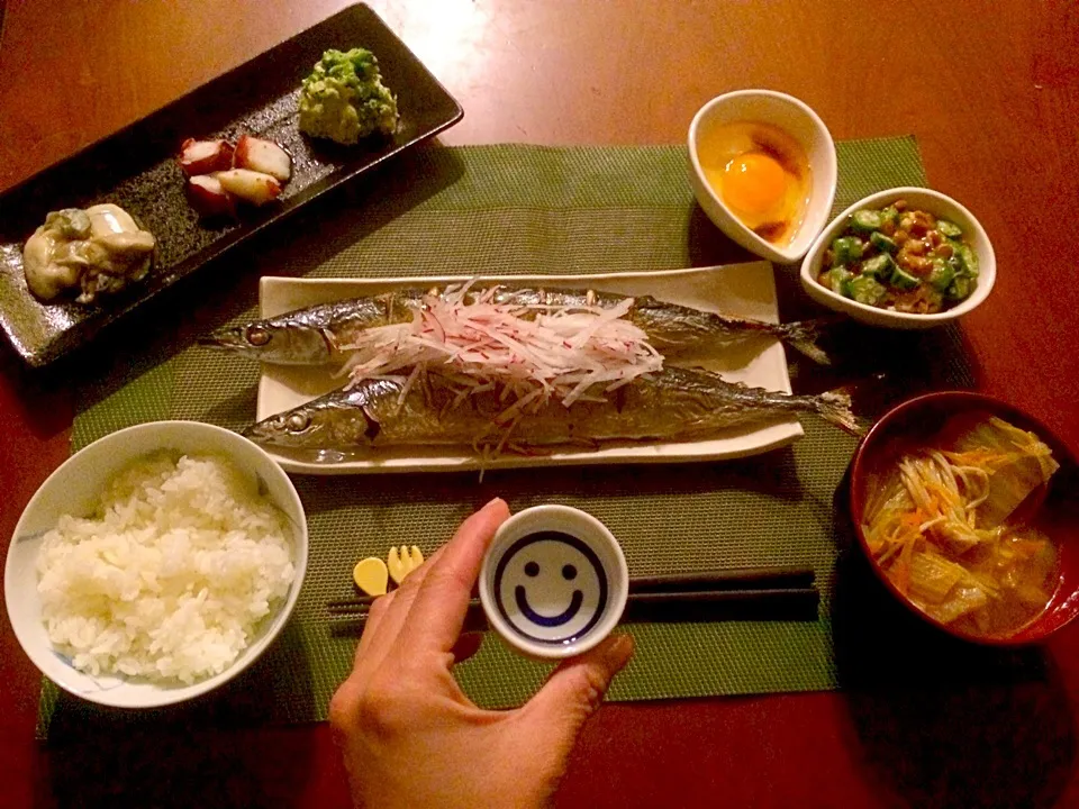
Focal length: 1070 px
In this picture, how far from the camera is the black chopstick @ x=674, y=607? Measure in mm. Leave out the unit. 472
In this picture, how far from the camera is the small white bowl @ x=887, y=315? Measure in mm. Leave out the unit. 489
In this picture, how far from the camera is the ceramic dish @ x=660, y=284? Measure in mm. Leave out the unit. 527
